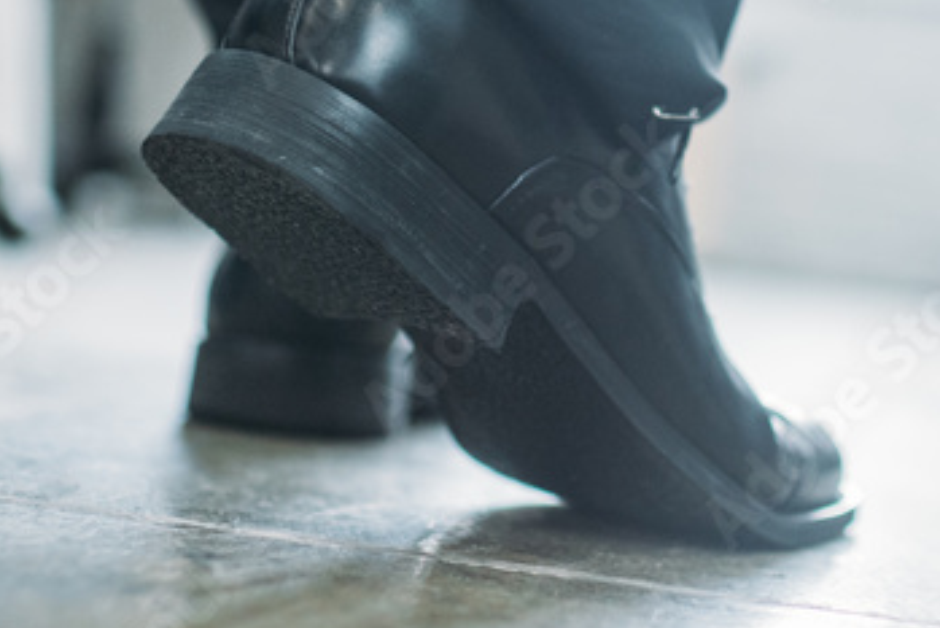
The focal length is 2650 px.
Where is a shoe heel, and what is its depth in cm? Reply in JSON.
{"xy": [329, 198], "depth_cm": 82.1}
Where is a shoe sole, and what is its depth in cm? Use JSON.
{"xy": [443, 287], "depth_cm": 83.3}
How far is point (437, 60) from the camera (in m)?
0.85
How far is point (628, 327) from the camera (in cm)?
88.4
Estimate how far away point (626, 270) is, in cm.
88.5
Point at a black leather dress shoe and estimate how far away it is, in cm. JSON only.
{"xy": [486, 235], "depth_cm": 85.1}
